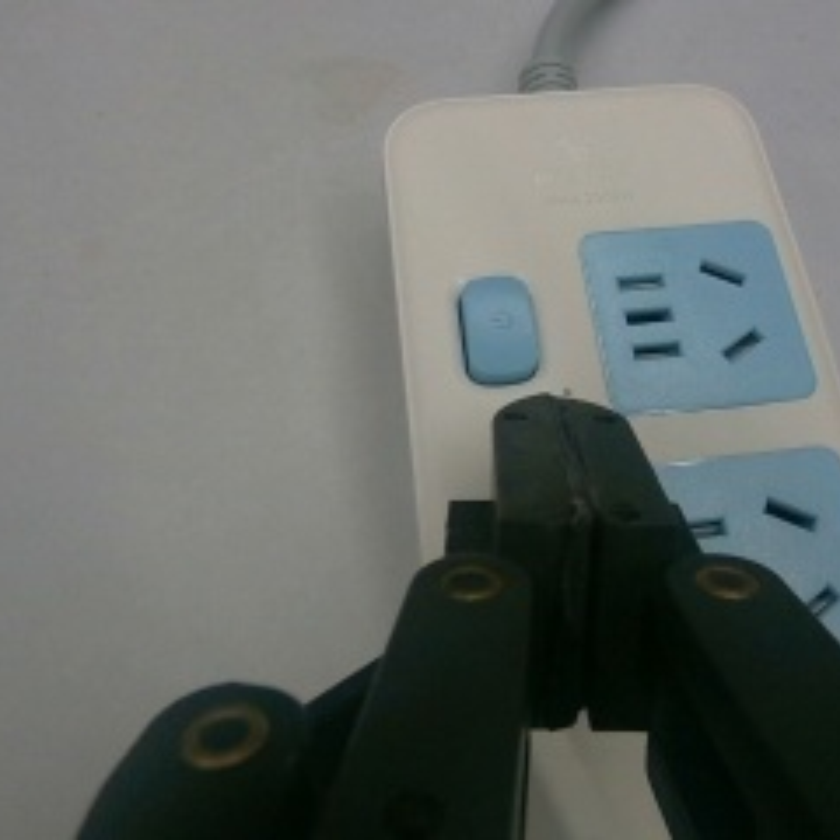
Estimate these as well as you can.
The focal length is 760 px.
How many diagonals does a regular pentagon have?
A regular pentagon has five diagonals.
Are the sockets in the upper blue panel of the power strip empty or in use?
Empty, nothing plugged in
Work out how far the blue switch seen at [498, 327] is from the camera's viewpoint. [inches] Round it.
around 5 inches
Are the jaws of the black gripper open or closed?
Closed
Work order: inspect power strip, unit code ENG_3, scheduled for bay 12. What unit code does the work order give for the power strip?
The work order gives the unit code ENG_3.
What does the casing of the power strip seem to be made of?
Hard plastic
